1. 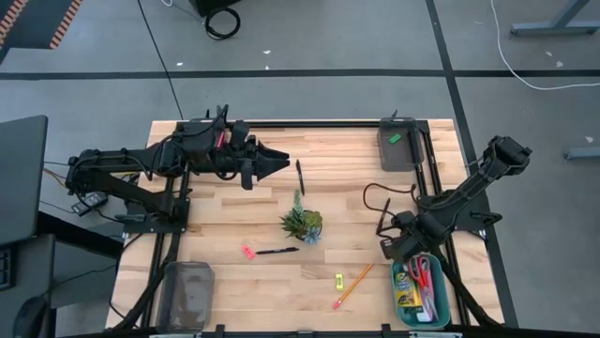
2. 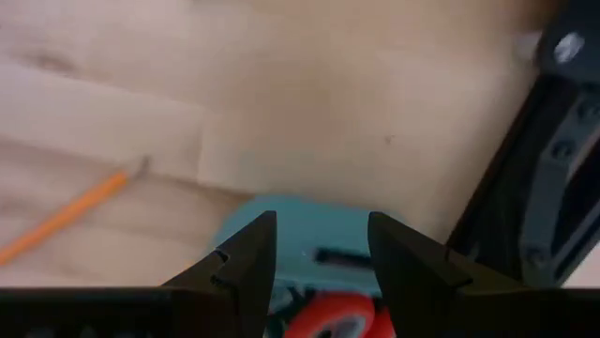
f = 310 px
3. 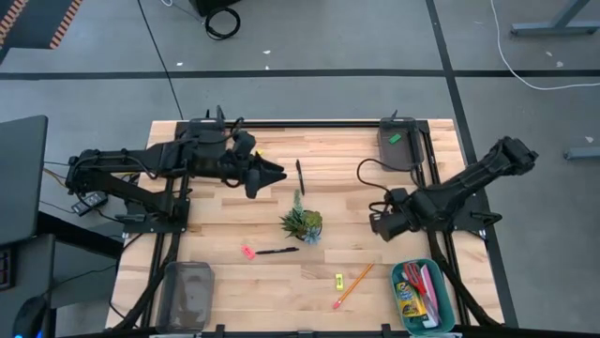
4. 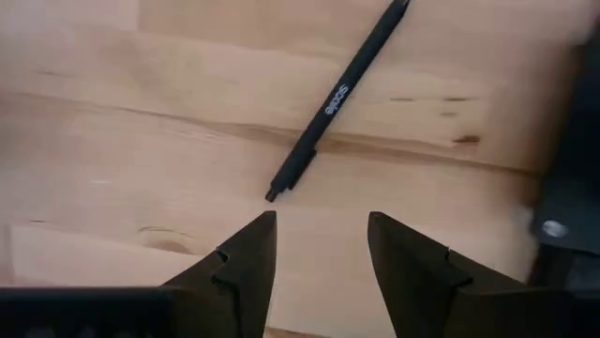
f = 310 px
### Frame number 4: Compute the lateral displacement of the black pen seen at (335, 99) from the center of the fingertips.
1.1 cm to the right

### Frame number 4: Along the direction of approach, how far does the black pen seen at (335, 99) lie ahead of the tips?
roughly 8.6 cm

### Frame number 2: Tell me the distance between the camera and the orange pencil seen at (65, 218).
roughly 18.4 cm

